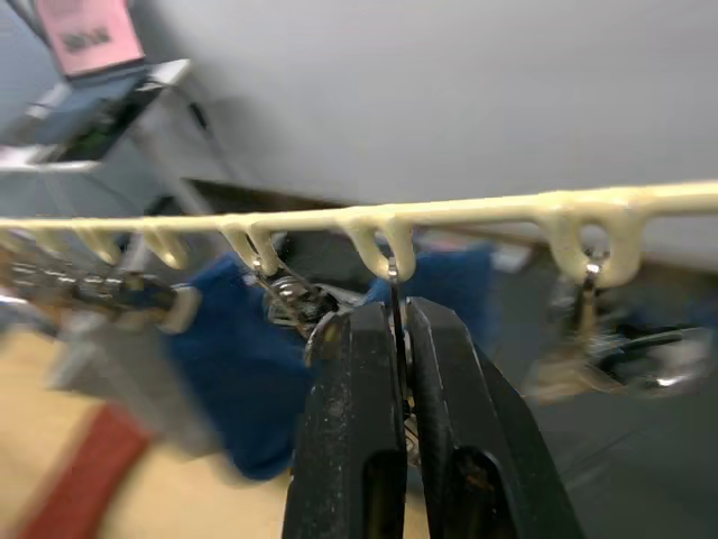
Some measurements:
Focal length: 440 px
[request] Tell me: point (123, 446) or point (373, 381), which is nearer the camera?
[reply] Point (373, 381).
[request] Of point (84, 24) and point (353, 418), which sits deeper in the scene?
[reply] Point (84, 24).
[request] Ranking point (457, 349) and point (92, 477) by distance from the camera, which comes out farther?
[reply] Point (92, 477).
[request] Quick one: depth of point (498, 377)?
[reply] 0.070 m.
